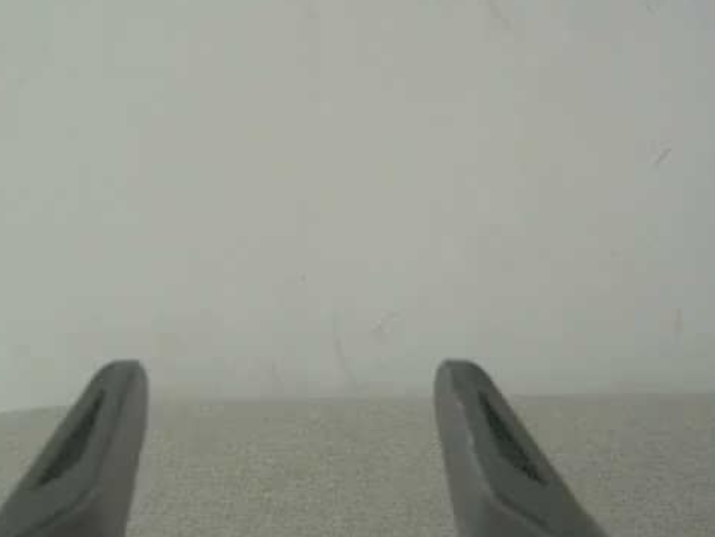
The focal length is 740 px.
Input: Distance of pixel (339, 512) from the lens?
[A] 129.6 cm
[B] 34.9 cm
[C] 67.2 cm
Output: B
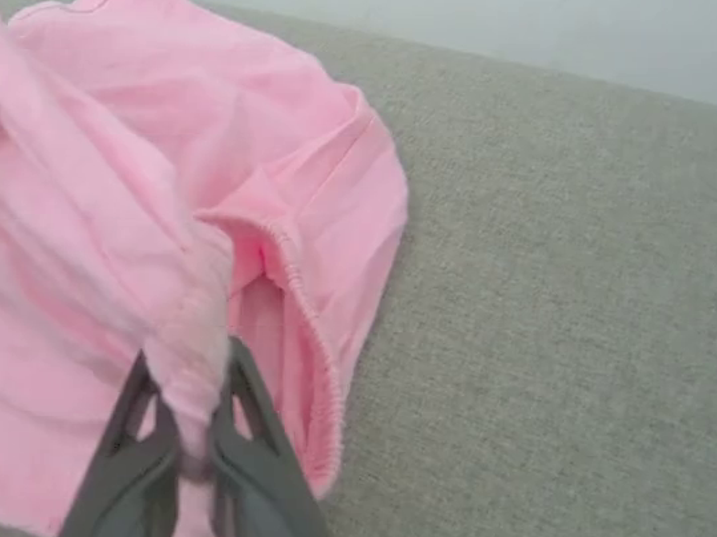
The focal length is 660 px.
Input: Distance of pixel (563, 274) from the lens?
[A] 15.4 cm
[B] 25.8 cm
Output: B
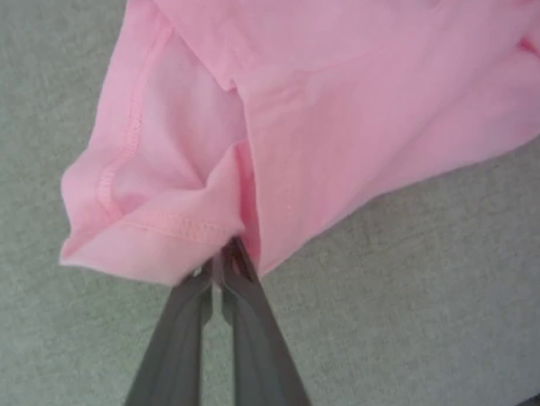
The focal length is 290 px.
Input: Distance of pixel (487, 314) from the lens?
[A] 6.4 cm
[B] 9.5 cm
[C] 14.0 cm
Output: C
